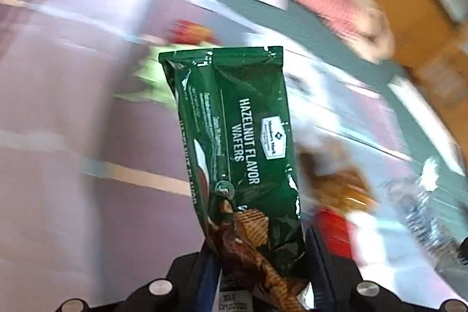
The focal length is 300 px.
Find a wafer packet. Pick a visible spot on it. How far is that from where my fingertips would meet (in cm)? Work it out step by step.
Where the fingertips would meet: at (262, 236), depth ≈ 13.1 cm
Wafer packet: at (230, 93), depth ≈ 10.2 cm
Ahead = object depth − fingertip depth = 10.2 − 13.1 = -2.9 cm
Right of the fingertips ≈ -1.1 cm
Down from the fingertips ≈ -5.8 cm
Straight-line distance = √(ahead² + right² + down²) = √((-2.9)² + (-1.1)² + (-5.8)²) = 6.6 cm
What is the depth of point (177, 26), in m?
0.417
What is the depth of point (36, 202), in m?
0.175
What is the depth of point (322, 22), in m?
1.025
